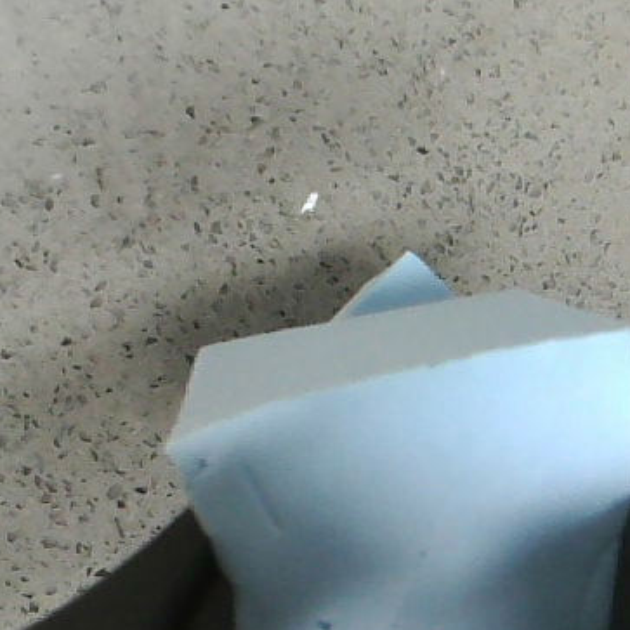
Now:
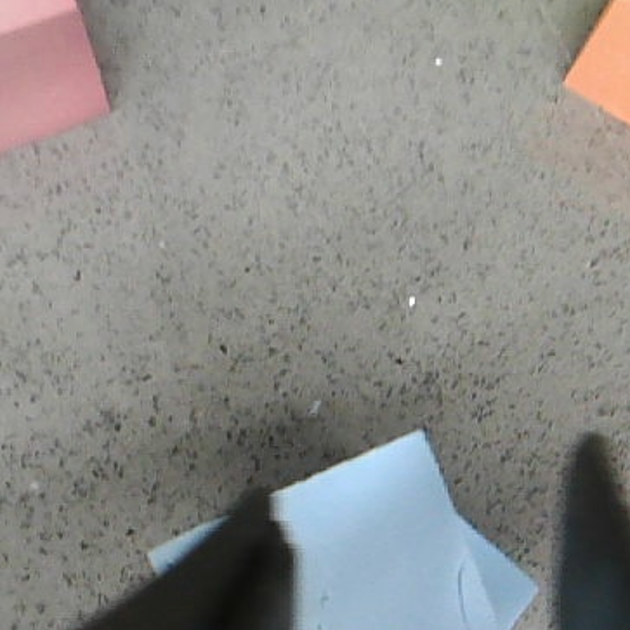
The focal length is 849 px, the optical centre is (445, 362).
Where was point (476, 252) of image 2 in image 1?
[530, 12]
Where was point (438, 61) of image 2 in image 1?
out of view
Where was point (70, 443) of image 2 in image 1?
out of view
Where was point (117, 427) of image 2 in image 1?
[47, 205]
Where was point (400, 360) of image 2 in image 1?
[423, 149]
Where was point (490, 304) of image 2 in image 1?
[543, 85]
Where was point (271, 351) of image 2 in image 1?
[256, 121]
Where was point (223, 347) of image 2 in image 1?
[191, 111]
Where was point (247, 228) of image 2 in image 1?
out of view
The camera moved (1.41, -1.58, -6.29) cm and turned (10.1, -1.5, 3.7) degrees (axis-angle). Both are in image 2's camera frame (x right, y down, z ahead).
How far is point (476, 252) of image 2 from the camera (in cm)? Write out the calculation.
Match in image 1: (530, 12)
Lens distortion: small
With the camera's turn undone = (530, 12) rotated by (-10.1, 1.5, -3.7) degrees = (530, 171)
Disparity in y = 171 − 252 = -81 px
Pixels from centre = 171 − 362 = -191 px
Depth = (focal length × move down − pixels from centre × move ahead) / disparity = (849 × (-1.58) − (-191) × (-6.29)) / (-81) = (-1341.42 − 1201.39) / (-81) = -2542.81 / (-81) = 31.4 cm
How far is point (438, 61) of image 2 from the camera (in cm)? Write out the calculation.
Match in image 1: out of view, so can't triangulate
Depth by eye ≈ 33.7 cm
